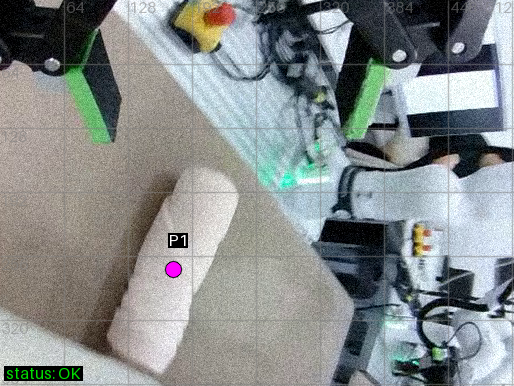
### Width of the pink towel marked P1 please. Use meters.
approx. 0.071 metres

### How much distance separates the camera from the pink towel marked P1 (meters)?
approx. 0.380 metres

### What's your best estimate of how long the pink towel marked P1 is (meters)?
approx. 0.209 metres

